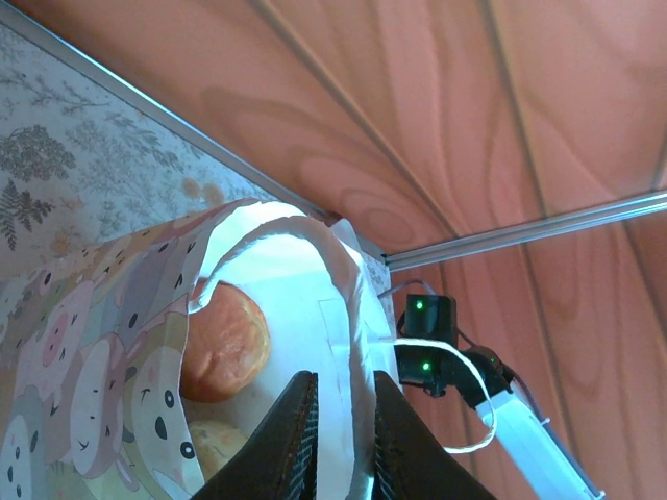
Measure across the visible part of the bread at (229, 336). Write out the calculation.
Actual size ≈ 8.4 cm
Opposite edges: (219, 401), (237, 288)
Size in pixels = √((237 - 219)² + (401 - 288)²) = 114 px
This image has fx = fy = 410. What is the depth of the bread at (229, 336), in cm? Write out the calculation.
Depth = focal length × actual size / size in pixels = 410 × 8.4 / 114 = 30.2 cm
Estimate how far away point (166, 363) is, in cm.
13.6
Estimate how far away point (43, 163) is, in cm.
36.7
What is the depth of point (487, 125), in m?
0.627
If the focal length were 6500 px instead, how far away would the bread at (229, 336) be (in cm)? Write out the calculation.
Depth = focal length × actual size / size in pixels = 6500 × 8.4 / 114 = 478.9 cm
